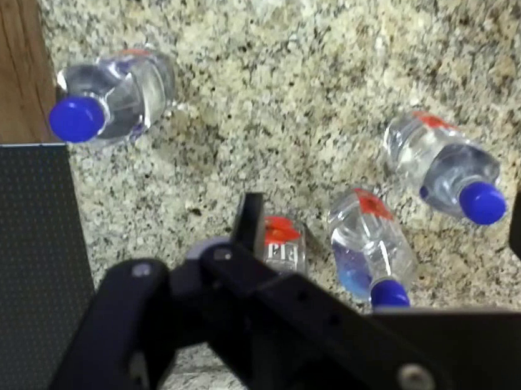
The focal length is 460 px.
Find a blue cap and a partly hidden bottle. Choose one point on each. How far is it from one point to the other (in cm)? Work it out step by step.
Blue cap: pixel (482, 204), depth: about 33.7 cm
Partly hidden bottle: pixel (285, 253), depth: about 44.2 cm
Difference in the image plane: about 16.0 cm
Depth difference = 44.2 - 33.7 = 10.5 cm
Distance = sqrt(difference in the image plane^2 + depth difference^2) = sqrt(16.0^2 + 10.5^2) = 19.1 cm
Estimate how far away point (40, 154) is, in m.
1.375
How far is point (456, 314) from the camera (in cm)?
9.8
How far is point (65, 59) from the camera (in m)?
0.459
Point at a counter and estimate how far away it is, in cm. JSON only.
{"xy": [290, 35], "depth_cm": 46.3}
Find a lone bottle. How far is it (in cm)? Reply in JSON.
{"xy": [119, 88], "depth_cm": 33.2}
